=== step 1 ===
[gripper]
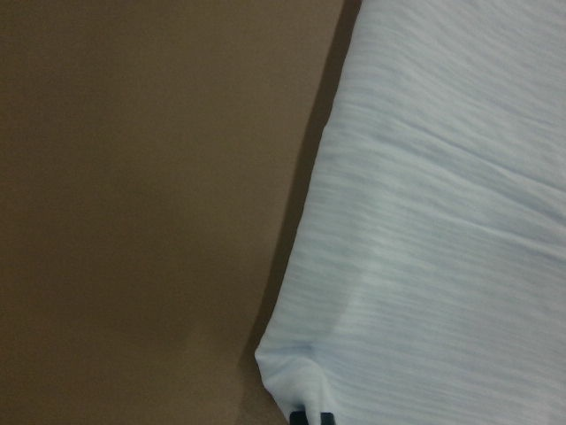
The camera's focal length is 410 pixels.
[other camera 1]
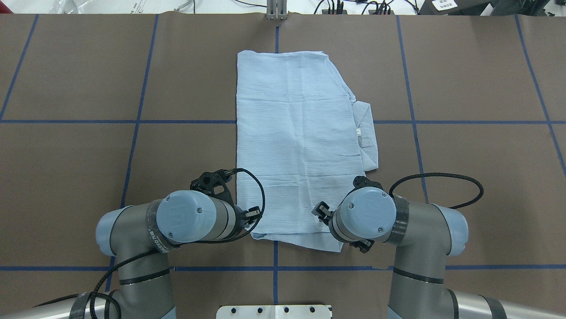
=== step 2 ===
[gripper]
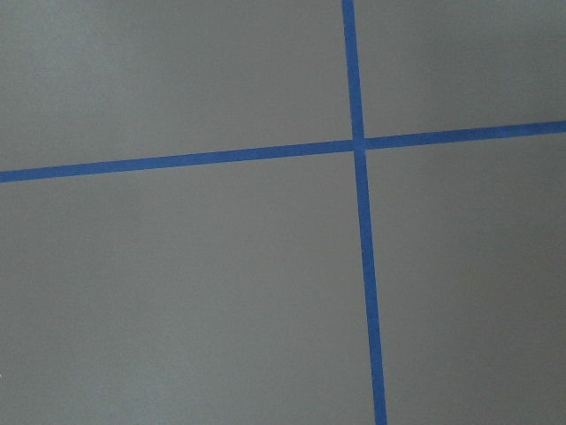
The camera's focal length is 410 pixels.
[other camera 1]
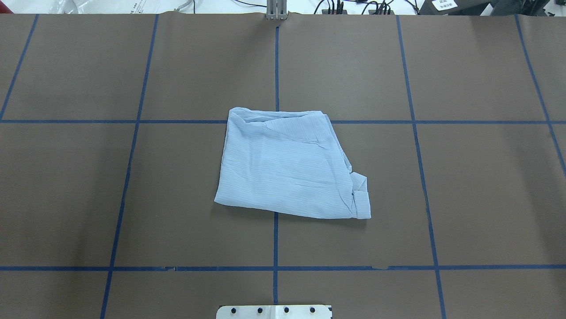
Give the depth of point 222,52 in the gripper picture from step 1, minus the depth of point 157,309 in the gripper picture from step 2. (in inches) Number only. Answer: -7.7
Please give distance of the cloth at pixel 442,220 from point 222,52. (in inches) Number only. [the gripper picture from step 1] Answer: 4.6
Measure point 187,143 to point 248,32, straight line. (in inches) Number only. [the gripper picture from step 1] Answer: 2.1
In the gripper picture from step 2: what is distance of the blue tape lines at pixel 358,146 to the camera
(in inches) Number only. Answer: 13.7
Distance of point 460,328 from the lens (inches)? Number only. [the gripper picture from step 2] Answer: 13.5
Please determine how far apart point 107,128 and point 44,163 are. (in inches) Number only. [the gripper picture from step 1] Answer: 1.0
